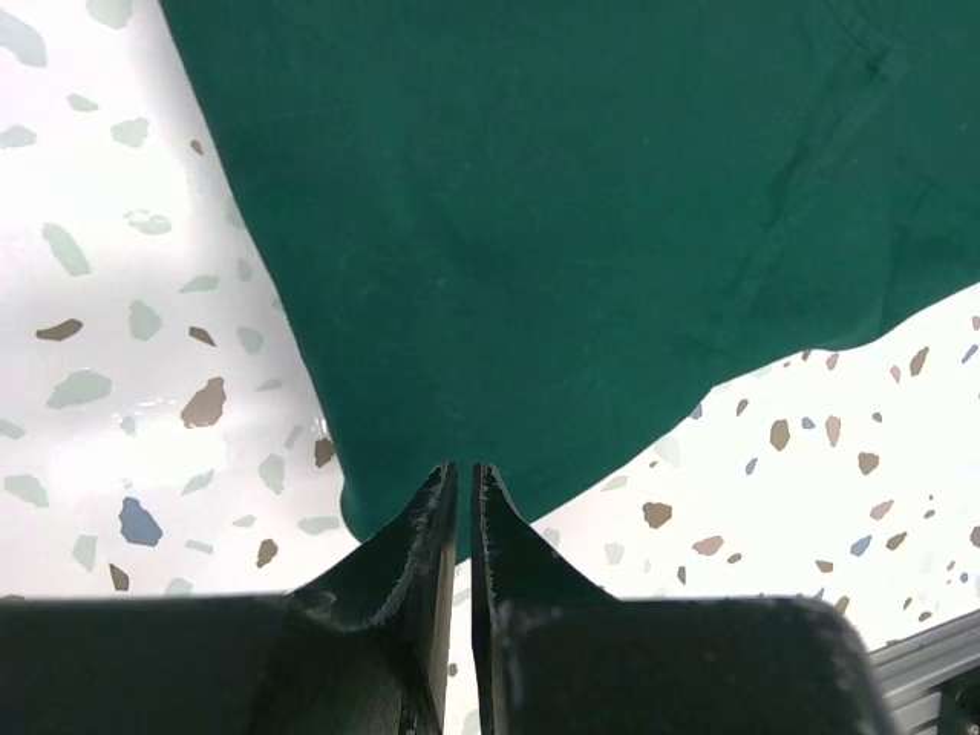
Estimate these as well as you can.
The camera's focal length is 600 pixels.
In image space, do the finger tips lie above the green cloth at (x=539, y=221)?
no
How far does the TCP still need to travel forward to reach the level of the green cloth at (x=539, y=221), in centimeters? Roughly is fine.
11
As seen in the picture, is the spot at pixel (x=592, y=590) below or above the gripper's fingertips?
below
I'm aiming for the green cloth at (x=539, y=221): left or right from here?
right
